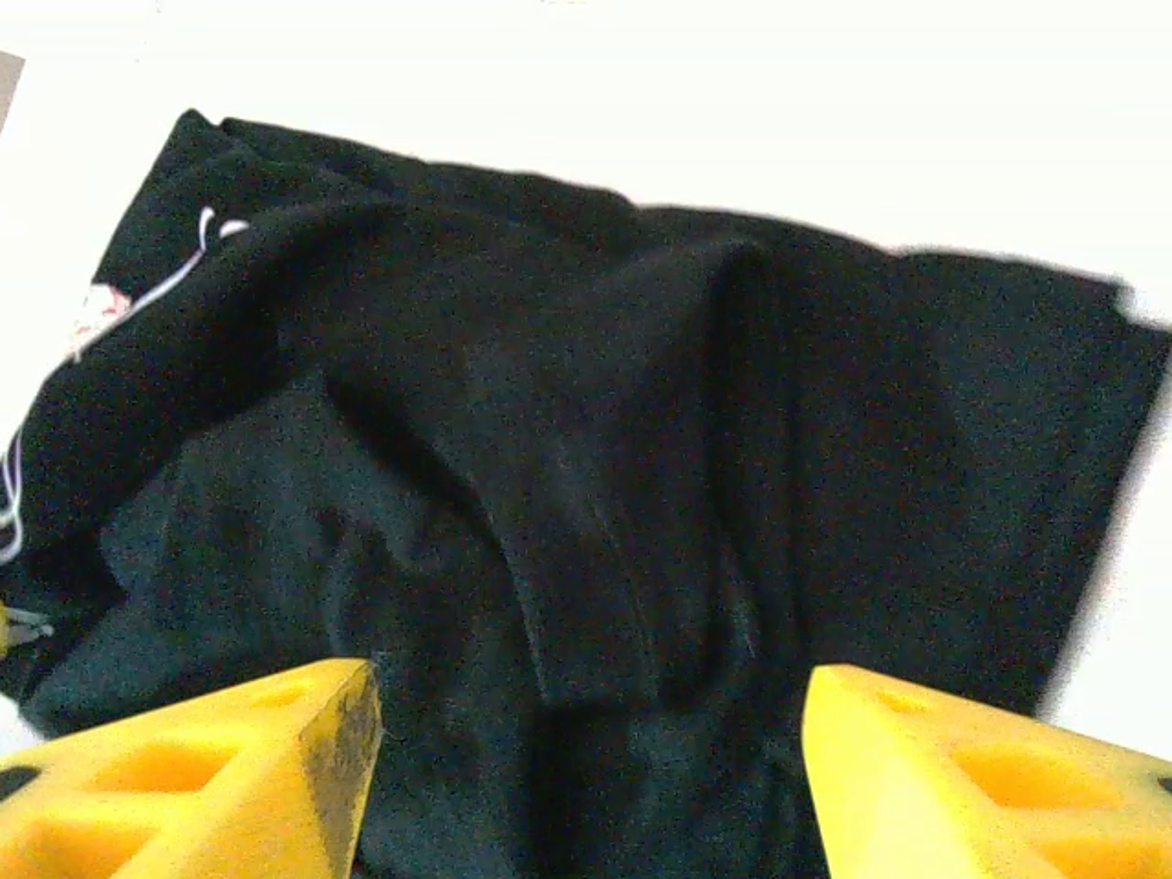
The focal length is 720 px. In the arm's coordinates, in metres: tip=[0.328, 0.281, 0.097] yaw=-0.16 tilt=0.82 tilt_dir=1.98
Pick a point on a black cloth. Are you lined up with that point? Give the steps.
Black cloth: pixel (709, 520)
Where the gripper would land if lowered vertically: (748, 655)
Offset right in the picture ≈ -0.007 m
Offset up in the picture ≈ 0.028 m
Picture right, in the arm's axes = (cos(yaw), sin(yaw)) = (cos(-0.16), sin(-0.16)) = (0.987, -0.159)
Picture up, in the arm's axes = (-sin(yaw), cos(yaw)) = (0.159, 0.987)
Move = offset right * picture right + offset up * picture up = -0.007 * (0.987, -0.159) + 0.028 * (0.159, 0.987) = (-0.002, 0.029) m
Goal = tip + move = (0.328, 0.281) + (-0.002, 0.029) = (0.326, 0.310) m
Distance to move = sqrt((-0.002)^2 + 0.029^2) = 0.029 m
Lined up (within 0.02 m)? 0.029 >= 0.02, so no
